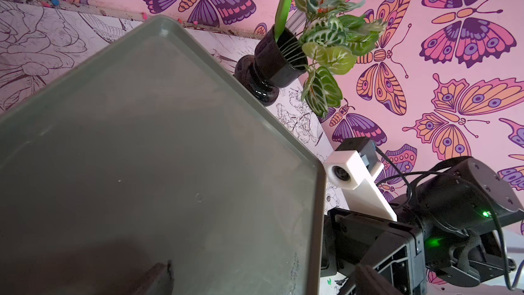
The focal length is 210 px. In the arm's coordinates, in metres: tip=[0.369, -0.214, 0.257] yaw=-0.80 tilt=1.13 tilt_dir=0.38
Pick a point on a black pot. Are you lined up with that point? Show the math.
Black pot: pixel (264, 71)
Going straight down, the gripper lands at: (220, 278)
Gap right in the image ≈ 0.089 m
Gap up in the image ≈ 0.304 m
Image right, in the arm's axes = (cos(yaw), sin(yaw)) = (cos(-0.80), sin(-0.80)) = (0.697, -0.717)
Image up, in the arm's axes = (-sin(yaw), cos(yaw)) = (0.717, 0.697)
Move = gap right * image right + gap up * image up = 0.089 * (0.697, -0.717) + 0.304 * (0.717, 0.697) = (0.280, 0.148) m
New position = tip + move = (0.369, -0.214) + (0.280, 0.148) = (0.649, -0.066) m
Length of the move = sqrt(0.280^2 + 0.148^2) = 0.317 m
Lined up (within 0.02 m)? 0.317 >= 0.02, so no
